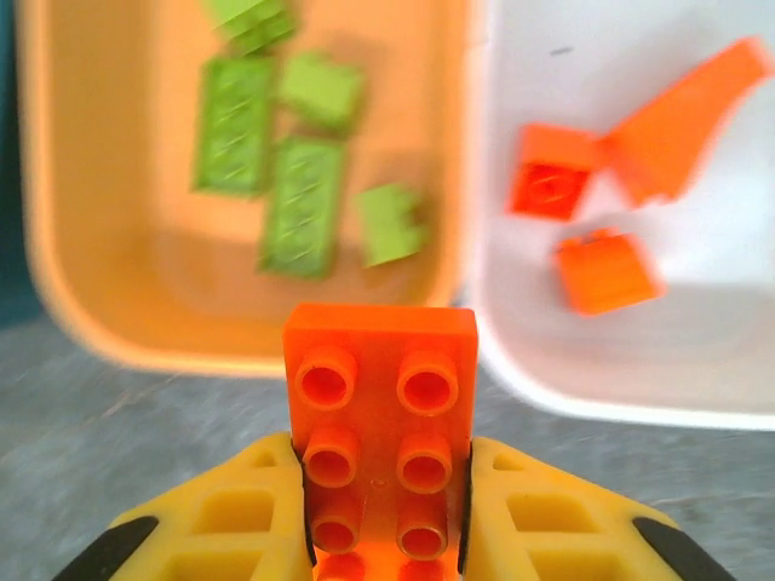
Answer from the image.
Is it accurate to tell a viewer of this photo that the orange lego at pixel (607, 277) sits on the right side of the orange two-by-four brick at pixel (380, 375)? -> Yes
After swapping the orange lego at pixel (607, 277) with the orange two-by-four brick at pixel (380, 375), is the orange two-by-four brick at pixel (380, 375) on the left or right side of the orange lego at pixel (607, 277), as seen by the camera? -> Right
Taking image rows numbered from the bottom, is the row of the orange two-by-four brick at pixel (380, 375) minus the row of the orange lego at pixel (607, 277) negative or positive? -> Negative
